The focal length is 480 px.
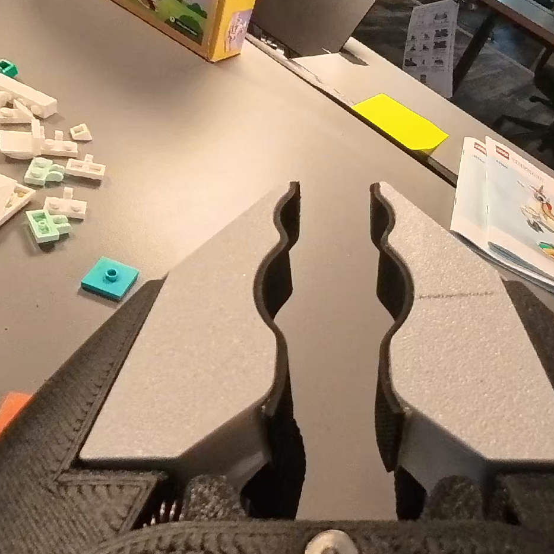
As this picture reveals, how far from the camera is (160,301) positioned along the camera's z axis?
0.095m

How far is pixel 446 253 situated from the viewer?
3.90 inches

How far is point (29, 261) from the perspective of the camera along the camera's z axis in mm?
202

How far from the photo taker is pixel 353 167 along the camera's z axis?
1.087 ft

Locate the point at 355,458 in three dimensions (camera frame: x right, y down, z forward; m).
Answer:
(0.031, 0.067, 0.185)

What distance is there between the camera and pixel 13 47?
0.299 m

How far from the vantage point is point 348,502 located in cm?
17.4

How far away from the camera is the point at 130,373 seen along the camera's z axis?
0.082 meters

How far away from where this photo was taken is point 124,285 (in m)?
0.202

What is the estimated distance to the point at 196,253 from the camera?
0.350 ft
